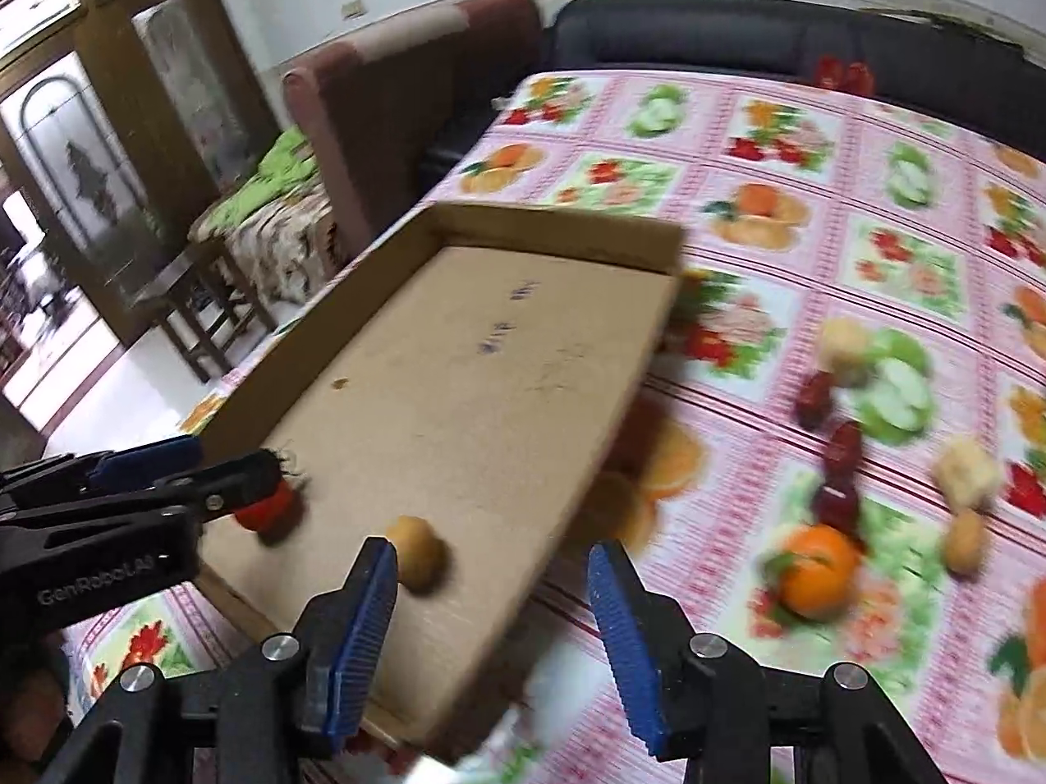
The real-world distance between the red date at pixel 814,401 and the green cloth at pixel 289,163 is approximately 238.7 centimeters.
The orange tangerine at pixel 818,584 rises 2.9 centimeters from the tabletop.
